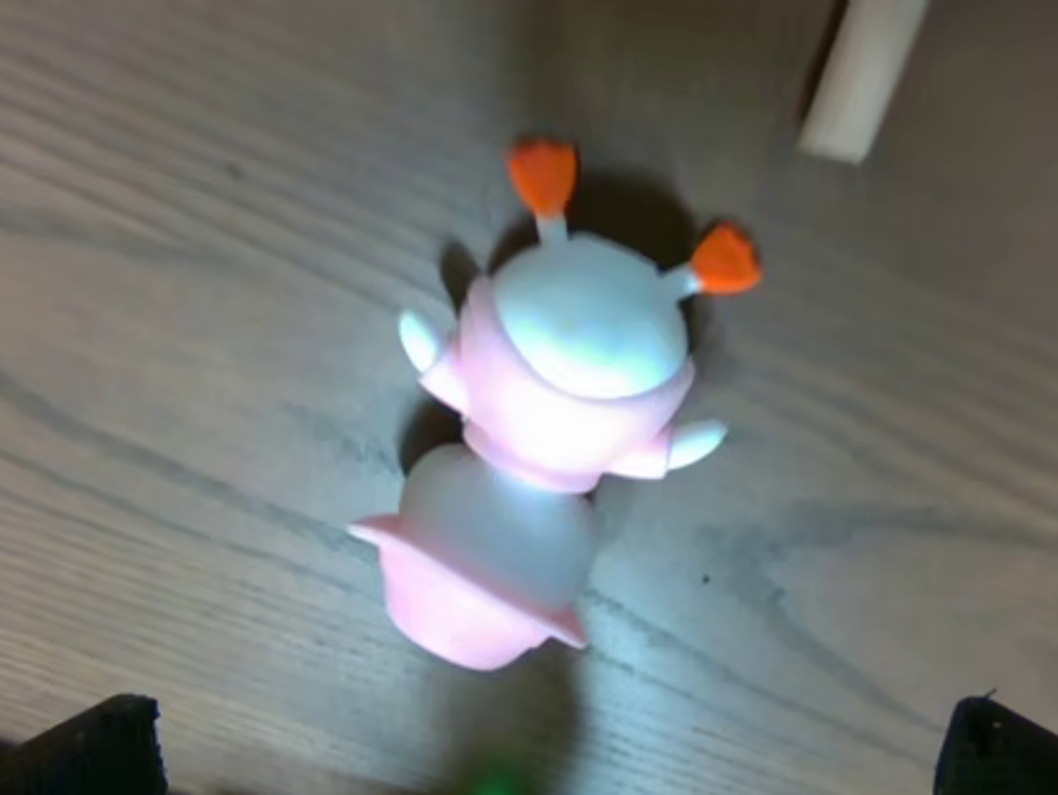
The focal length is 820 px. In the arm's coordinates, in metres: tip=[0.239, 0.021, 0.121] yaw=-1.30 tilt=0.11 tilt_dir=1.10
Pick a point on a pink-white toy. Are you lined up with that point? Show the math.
Pink-white toy: at (562, 367)
Spot straight below the gripper: (567, 450)
Offset right in the image ≈ -0.001 m
Offset up in the image ≈ 0.020 m
Image right, in the arm's axes = (cos(yaw), sin(yaw)) = (cos(-1.30), sin(-1.30)) = (0.267, -0.964)
Image up, in the arm's axes = (-sin(yaw), cos(yaw)) = (0.964, 0.267)
Move = offset right × image right + offset up × image up = -0.001 × (0.267, -0.964) + 0.020 × (0.964, 0.267) = (0.019, 0.006) m
Goal = tip + move = (0.239, 0.021) + (0.019, 0.006) = (0.258, 0.027) m
Distance to move = √(0.019² + 0.006²) = 0.01992 m
Lined up (within 0.02 m)? 0.01992 < 0.02, so yes
